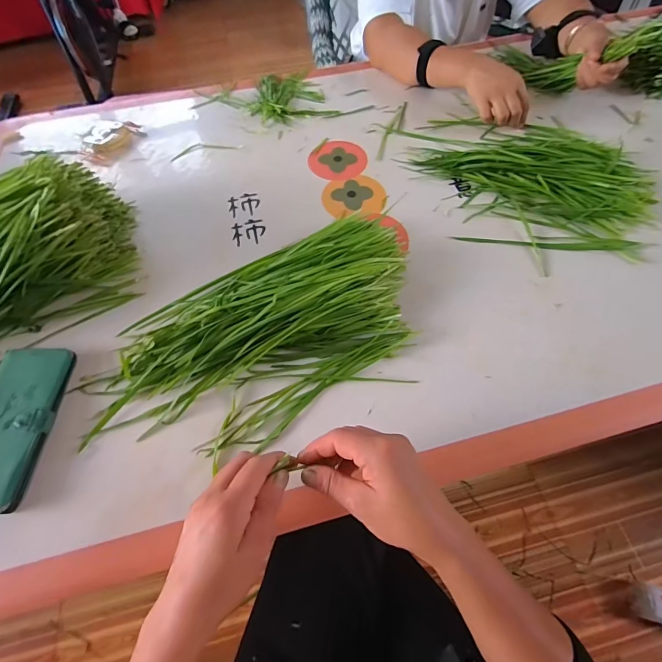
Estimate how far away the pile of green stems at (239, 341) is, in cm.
42.8
